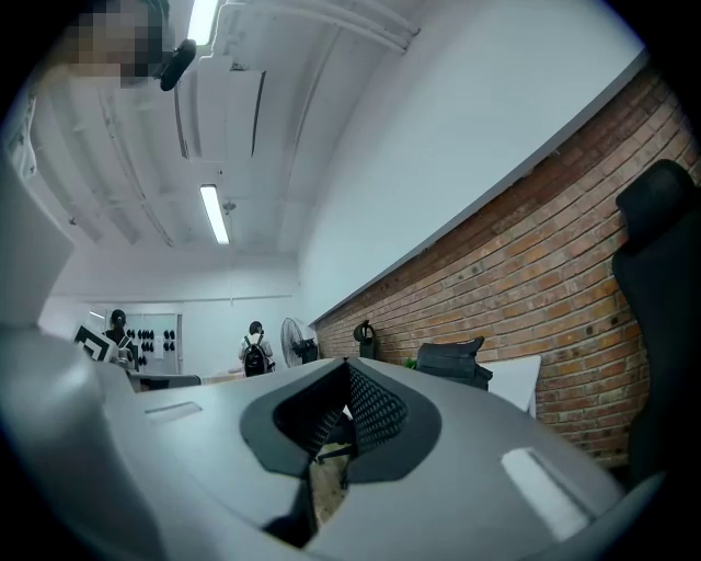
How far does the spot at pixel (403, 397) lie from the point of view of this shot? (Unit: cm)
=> 6cm
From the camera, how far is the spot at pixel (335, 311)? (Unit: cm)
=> 218cm
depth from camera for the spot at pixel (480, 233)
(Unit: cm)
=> 64cm
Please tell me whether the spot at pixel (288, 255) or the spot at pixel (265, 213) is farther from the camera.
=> the spot at pixel (288, 255)
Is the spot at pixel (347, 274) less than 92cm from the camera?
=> no
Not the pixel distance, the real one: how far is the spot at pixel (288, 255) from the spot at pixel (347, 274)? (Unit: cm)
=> 249cm
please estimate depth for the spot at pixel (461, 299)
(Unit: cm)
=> 74cm
